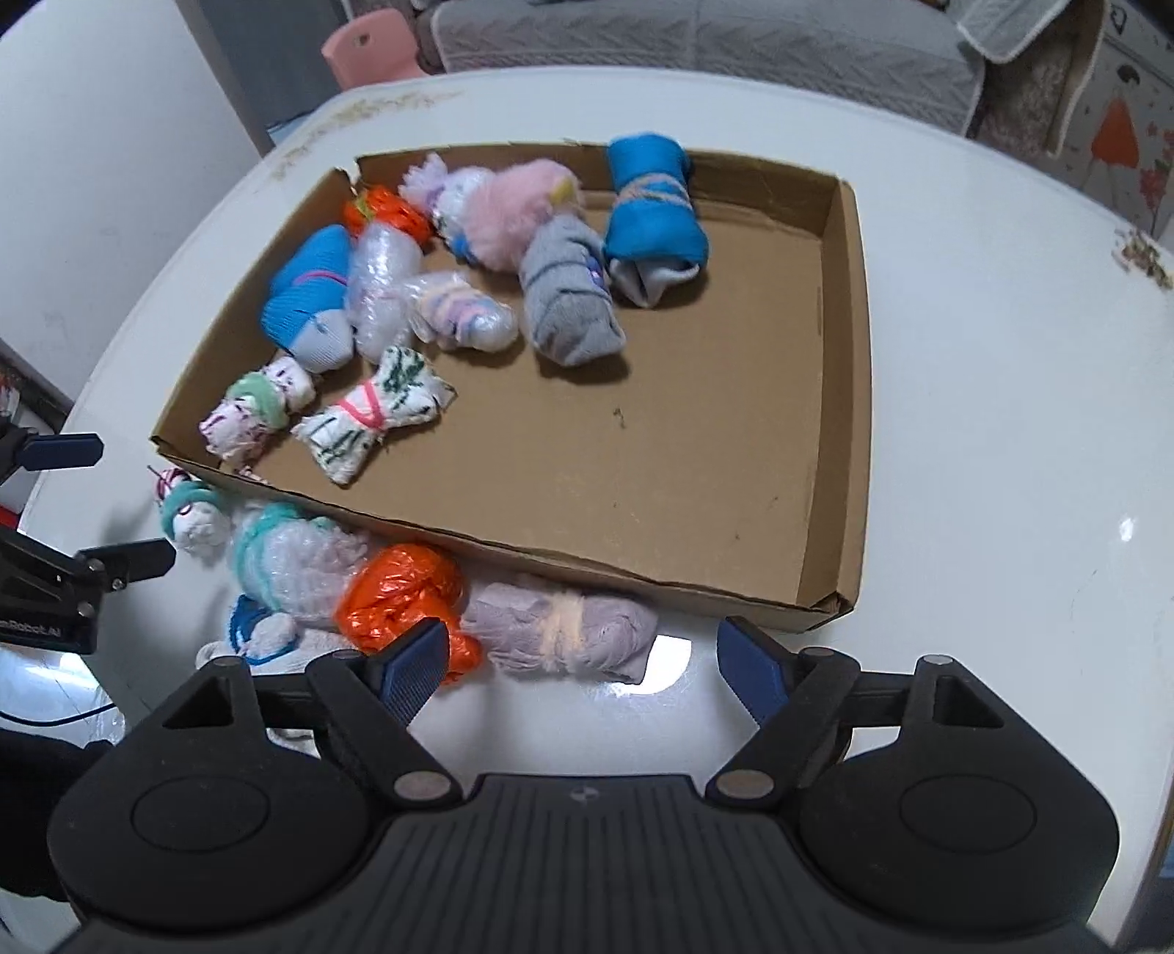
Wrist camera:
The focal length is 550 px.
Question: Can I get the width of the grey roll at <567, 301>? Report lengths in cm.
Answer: 3.6 cm

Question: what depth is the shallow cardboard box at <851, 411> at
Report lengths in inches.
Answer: 6.8 in

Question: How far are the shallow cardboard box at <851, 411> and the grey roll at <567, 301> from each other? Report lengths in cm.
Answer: 11.6 cm

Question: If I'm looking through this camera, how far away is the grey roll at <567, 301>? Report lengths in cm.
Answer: 20.7 cm

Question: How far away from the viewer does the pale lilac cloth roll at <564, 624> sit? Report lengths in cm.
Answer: 17.6 cm

